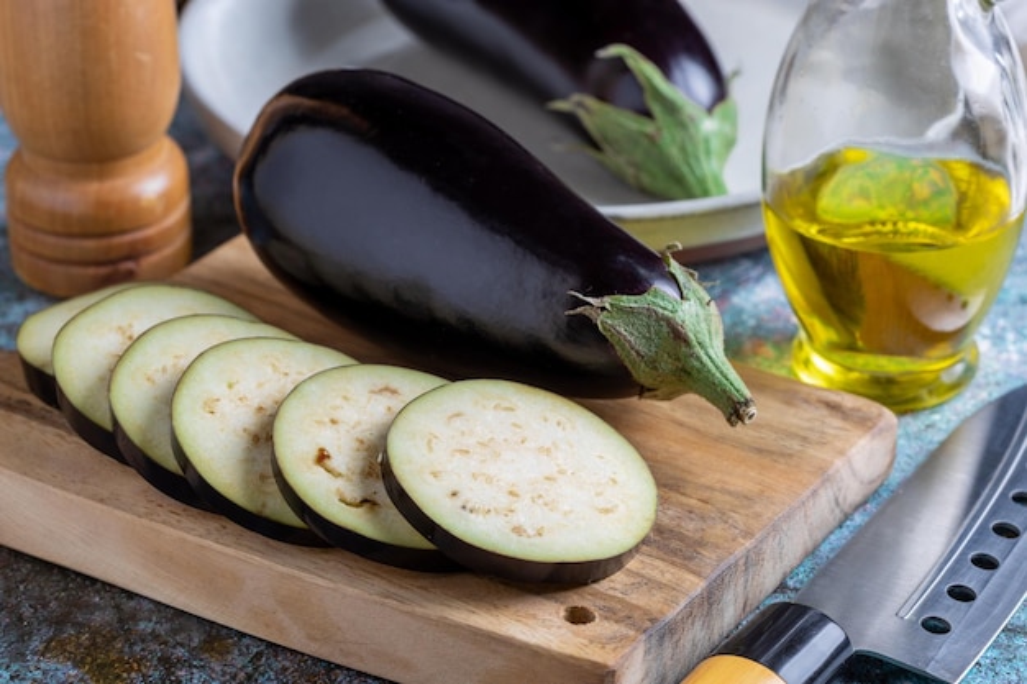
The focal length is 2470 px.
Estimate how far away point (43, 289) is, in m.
0.861
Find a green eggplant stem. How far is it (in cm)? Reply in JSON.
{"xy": [658, 136], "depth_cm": 89.5}
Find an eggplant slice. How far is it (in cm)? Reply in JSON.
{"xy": [520, 481], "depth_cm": 67.9}
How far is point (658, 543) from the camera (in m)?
0.699
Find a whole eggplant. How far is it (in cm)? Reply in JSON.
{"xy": [466, 246], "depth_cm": 74.4}
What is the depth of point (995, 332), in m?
0.861
